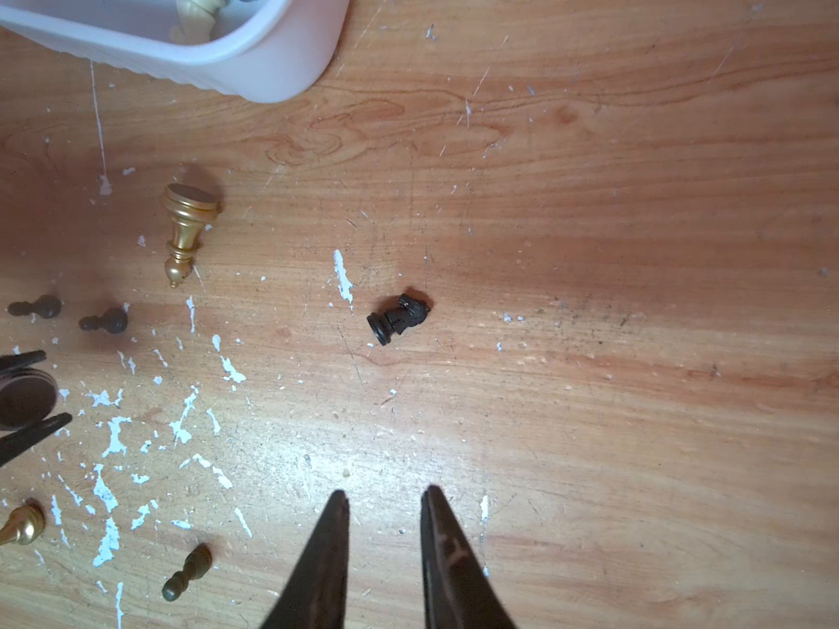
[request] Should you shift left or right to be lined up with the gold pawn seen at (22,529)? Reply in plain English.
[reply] The lateral correction needed for the gold pawn seen at (22,529) is to the left.
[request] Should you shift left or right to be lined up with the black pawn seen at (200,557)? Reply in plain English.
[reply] The lateral correction needed for the black pawn seen at (200,557) is to the left.
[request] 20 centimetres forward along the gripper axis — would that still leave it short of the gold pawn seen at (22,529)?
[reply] No.
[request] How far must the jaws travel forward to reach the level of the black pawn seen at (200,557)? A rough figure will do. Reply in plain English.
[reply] Moving straight along its axis, the tool tip reaches the level of the black pawn seen at (200,557) after 0.07 metres.
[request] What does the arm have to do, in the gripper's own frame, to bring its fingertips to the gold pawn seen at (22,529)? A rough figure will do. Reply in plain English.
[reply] The hand-frame displacement from the fingertips to the gold pawn seen at (22,529) is 0.26 metres left, 0.16 metres down and 0.09 metres forward.
